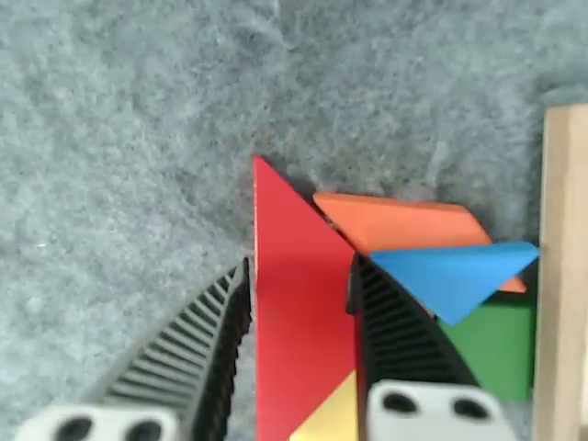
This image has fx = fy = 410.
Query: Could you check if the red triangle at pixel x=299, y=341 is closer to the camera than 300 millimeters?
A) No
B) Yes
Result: B)
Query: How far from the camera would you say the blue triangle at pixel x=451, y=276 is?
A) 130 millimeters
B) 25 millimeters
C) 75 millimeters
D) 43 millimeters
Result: A)
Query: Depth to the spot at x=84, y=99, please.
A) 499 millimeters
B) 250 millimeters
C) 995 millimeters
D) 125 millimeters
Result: D)
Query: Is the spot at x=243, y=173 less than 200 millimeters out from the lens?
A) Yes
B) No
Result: A)
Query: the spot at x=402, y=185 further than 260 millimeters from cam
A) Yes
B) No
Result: B)
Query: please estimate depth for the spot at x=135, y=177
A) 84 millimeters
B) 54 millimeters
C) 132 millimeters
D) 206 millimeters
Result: C)
